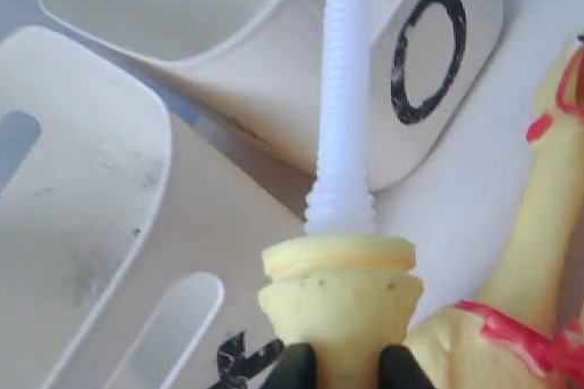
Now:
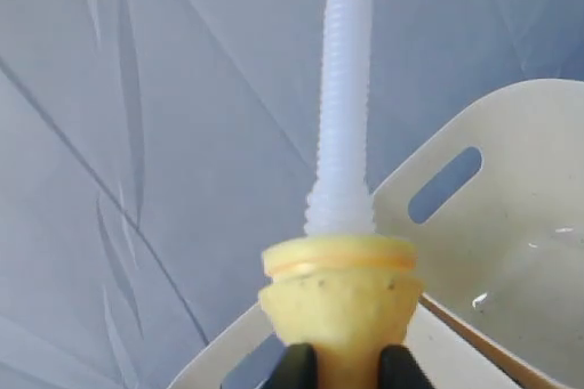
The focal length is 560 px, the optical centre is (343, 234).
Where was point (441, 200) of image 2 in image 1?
out of view
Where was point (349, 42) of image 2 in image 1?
moved
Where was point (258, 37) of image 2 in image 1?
out of view
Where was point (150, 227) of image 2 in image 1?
out of view
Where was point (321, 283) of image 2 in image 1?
moved
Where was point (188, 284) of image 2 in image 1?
out of view
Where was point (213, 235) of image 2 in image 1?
out of view
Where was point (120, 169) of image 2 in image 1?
out of view
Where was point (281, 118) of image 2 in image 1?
out of view
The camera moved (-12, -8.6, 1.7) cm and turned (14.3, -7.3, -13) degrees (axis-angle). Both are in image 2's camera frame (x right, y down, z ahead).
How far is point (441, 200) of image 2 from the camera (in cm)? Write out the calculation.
Same point in image 1: out of view, so can't triangulate
Depth by eye: about 46.1 cm
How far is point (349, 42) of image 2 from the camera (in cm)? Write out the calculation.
Same point in image 1: it moved, so can't triangulate
Depth by eye: about 11.7 cm
